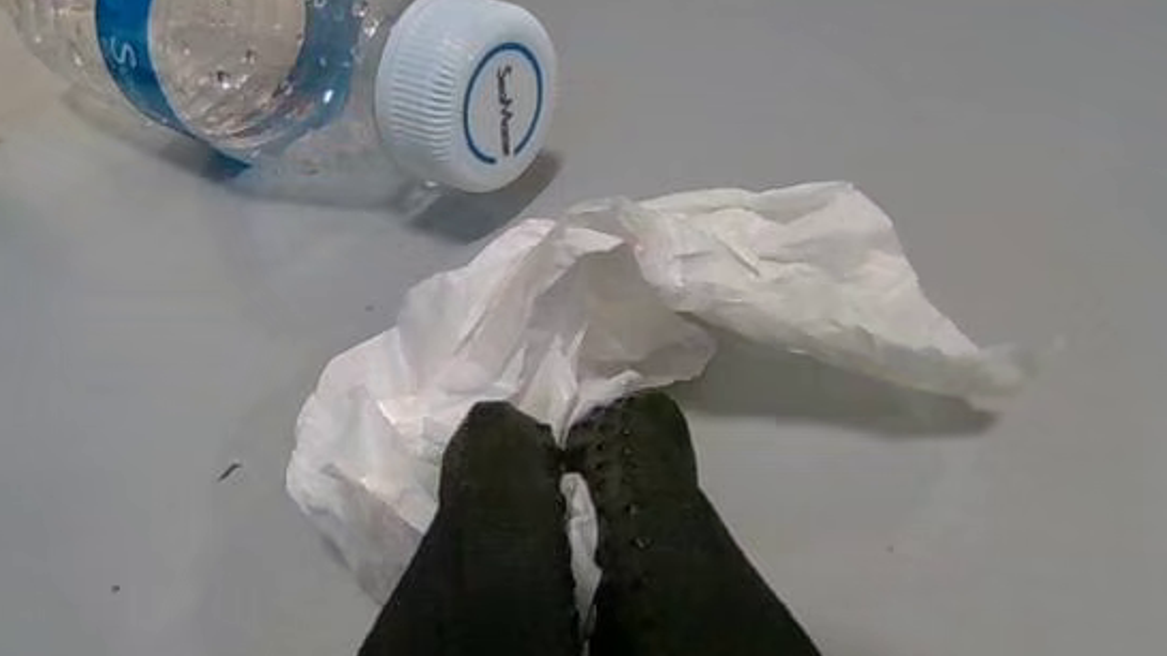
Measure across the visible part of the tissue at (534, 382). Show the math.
Physical size ≈ 8.5 cm
Edge pixels: (289, 464), (906, 260)
Size in the image = sqrt((906 - 289)^2 + (464 - 260)^2) = 650 px
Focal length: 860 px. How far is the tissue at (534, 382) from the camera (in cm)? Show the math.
Distance from the camera = focal length * physical size / size in the image = 860 * 8.5 / 650 = 11.2 cm
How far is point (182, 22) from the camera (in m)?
0.170
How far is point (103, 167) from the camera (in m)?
0.222
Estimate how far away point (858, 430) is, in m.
0.118
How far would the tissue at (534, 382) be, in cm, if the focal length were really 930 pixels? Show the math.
Distance from the camera = focal length * physical size / size in the image = 930 * 8.5 / 650 = 12.2 cm
